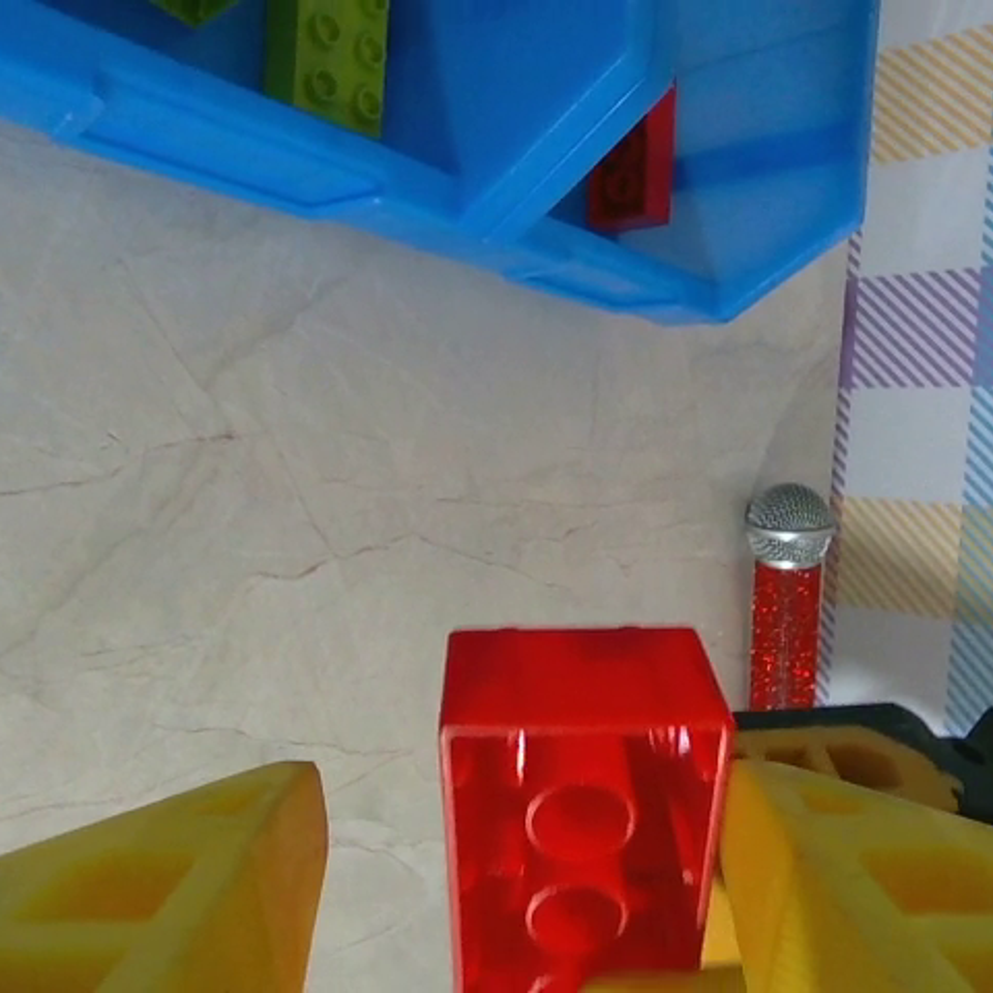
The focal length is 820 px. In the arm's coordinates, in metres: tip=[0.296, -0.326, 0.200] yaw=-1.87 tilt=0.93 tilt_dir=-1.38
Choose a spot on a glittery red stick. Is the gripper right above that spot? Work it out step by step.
Glittery red stick: at (787, 600)
Going straight down, the gripper lands at: (517, 804)
Gap right in the picture ~ 0.405 m
Gap up in the picture ~ -0.055 m, after correcting for the viewing angle (in raw pixels, the point is above the landing spot)
Picture right, in the arm's axes = (cos(yaw), sin(yaw)) = (cos(-1.87), sin(-1.87)) = (-0.295, -0.956)
Picture up, in the arm's axes = (-sin(yaw), cos(yaw)) = (0.956, -0.295)
Move = gap right * picture right + gap up * picture up = 0.405 * (-0.295, -0.956) + (-0.055) * (0.956, -0.295) = (-0.172, -0.371) m
Goal = tip + move = (0.296, -0.326) + (-0.172, -0.371) = (0.124, -0.697) m
Length of the move = sqrt((-0.172)**2 + (-0.371)**2) = 0.409 m
Lined up (within 0.02 m)? 0.409 >= 0.02, so no
